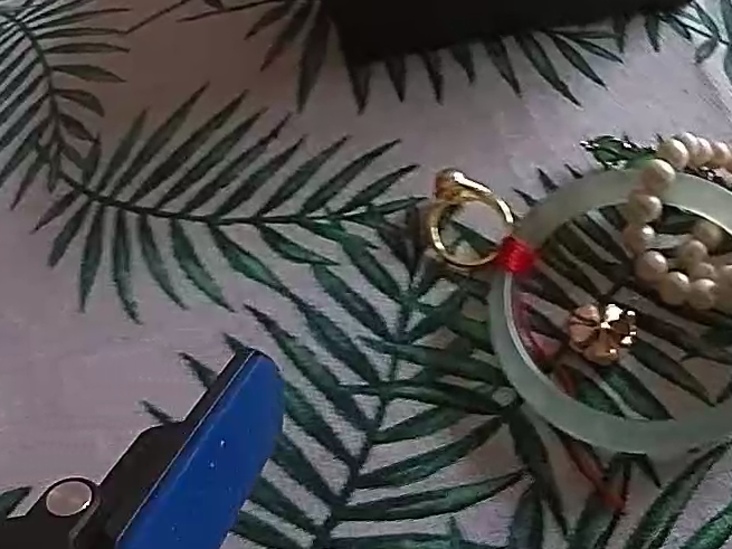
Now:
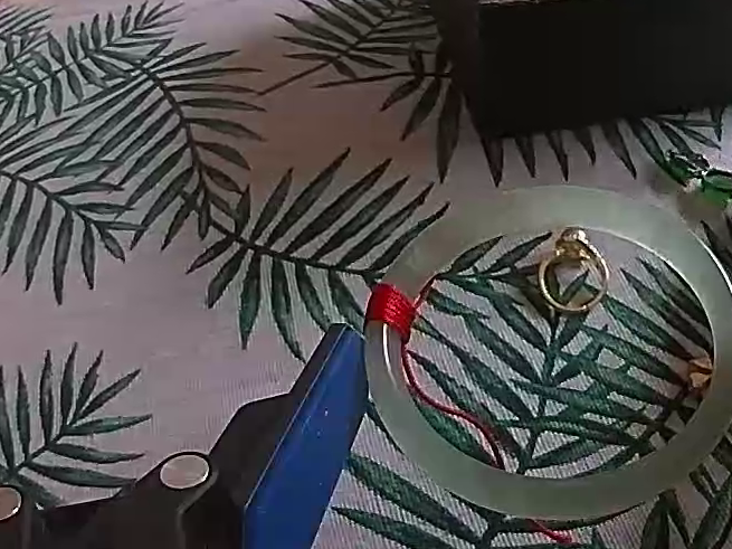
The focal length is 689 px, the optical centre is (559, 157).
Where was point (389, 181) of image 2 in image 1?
[243, 116]
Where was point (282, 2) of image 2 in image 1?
out of view
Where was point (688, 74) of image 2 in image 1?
out of view
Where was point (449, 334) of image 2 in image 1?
[294, 286]
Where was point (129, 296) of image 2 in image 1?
out of view
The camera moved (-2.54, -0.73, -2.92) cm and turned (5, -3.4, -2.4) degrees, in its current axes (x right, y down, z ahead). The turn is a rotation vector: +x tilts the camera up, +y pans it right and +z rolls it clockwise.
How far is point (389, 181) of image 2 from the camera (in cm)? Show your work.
Same point in image 1: (243, 116)
Lens distortion: too large to triangulate
Estimated depth ≈ 22.2 cm
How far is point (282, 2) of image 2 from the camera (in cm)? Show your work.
Same point in image 1: out of view, so can't triangulate
Estimated depth ≈ 30.2 cm
